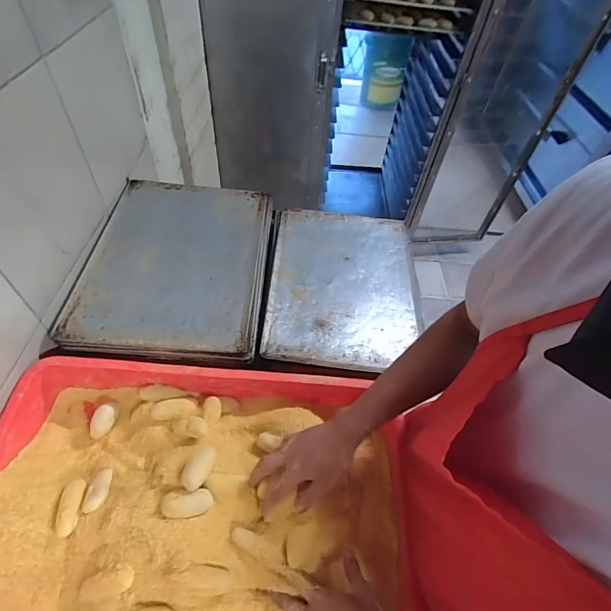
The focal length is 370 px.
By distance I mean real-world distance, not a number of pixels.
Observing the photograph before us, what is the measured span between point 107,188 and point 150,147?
10.33 inches

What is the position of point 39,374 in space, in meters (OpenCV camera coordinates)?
(-0.424, 0.110, 0.585)

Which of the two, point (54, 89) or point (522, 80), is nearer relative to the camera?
point (54, 89)

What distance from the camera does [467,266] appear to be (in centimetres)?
210.1

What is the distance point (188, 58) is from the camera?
1169mm

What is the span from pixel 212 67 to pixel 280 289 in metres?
1.019

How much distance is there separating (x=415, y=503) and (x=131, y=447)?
433 millimetres

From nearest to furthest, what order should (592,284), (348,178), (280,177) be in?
(592,284)
(280,177)
(348,178)

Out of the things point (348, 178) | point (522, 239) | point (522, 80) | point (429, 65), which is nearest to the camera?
point (522, 239)

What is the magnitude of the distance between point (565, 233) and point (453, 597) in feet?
1.224

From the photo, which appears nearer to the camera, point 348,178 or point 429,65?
point 429,65

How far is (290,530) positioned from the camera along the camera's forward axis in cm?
48.1

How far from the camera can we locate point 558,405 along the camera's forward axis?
0.225 meters

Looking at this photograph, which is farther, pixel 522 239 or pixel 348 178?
pixel 348 178

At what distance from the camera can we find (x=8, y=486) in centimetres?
50.9

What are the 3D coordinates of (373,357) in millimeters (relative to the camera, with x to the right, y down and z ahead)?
(131, 100, 713)

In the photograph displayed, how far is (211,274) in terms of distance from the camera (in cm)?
74.7

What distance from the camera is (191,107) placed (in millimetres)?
1255

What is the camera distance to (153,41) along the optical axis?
97.8cm

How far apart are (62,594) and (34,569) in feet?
0.160

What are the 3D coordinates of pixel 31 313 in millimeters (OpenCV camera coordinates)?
(-439, 13, 590)

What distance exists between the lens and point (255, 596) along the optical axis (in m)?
0.467

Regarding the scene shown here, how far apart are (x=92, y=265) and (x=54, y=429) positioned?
0.305m
